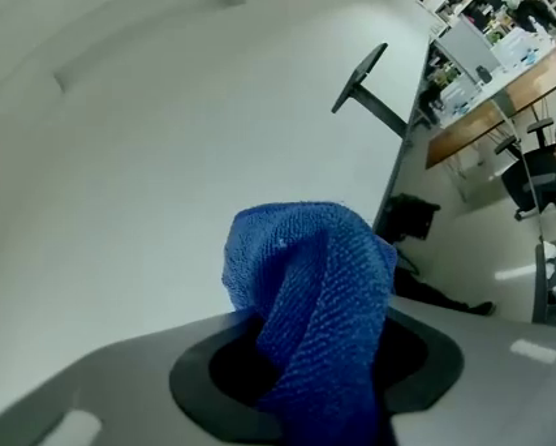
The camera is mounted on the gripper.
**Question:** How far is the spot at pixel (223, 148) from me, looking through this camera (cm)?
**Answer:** About 66.2cm from the camera.

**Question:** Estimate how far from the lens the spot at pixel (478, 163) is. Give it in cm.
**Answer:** Somewhere near 163.9cm.

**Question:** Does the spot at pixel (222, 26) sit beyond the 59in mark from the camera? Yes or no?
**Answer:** No

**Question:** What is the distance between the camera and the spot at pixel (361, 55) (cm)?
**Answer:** Estimated at 93.0cm.

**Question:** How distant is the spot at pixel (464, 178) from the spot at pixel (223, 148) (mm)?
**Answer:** It's about 2818mm.

